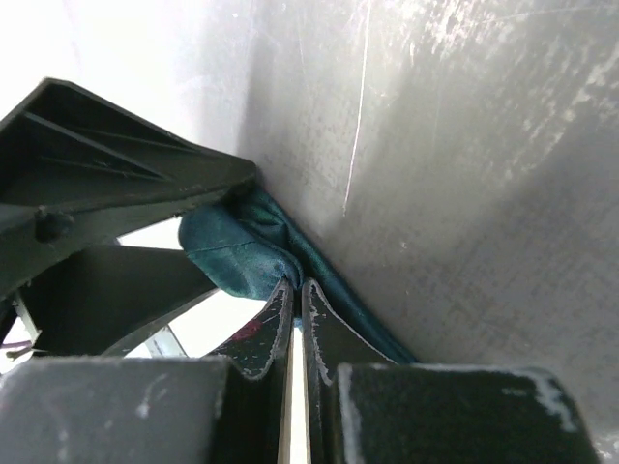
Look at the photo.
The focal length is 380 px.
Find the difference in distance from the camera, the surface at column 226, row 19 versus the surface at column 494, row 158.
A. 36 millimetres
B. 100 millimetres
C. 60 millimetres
C

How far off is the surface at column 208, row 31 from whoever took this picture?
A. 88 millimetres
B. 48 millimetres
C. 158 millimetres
C

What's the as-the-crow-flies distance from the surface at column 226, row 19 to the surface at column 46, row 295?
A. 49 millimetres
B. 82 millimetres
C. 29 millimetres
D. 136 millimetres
D

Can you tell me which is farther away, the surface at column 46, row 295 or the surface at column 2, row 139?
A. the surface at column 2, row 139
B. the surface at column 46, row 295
B

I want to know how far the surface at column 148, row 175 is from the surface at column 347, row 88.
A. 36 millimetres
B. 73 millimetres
B

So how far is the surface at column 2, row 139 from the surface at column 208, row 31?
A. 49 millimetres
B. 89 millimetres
B

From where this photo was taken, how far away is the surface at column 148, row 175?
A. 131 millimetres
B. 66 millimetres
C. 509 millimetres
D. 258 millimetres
A

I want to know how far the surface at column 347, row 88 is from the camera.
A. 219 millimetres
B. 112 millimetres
B

